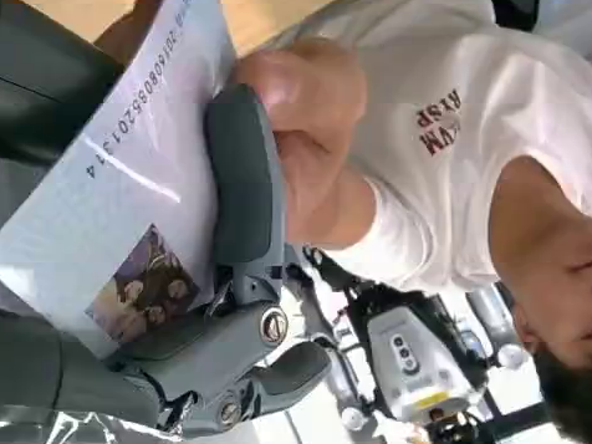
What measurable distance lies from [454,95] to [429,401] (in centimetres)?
140.8

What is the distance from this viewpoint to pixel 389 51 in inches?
31.52

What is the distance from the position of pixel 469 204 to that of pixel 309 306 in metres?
1.519

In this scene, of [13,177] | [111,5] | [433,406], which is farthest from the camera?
[433,406]

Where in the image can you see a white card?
(111, 190)

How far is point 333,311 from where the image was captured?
2240mm

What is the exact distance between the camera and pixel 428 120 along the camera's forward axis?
2.448 feet

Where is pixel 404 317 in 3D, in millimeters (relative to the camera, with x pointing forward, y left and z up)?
(1962, -375, -339)

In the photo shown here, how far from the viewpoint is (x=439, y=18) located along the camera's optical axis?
0.815 meters

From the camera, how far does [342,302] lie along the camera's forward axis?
220.8 cm

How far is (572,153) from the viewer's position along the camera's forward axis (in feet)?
2.418

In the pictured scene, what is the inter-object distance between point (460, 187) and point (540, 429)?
232.52 inches

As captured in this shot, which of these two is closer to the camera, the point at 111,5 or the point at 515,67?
the point at 111,5

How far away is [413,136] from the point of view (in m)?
0.745

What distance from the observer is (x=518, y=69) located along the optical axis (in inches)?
29.66

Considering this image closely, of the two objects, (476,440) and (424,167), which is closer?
(424,167)

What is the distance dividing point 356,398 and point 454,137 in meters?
1.547

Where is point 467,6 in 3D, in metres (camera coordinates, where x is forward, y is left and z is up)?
(0.842, -0.251, 0.321)
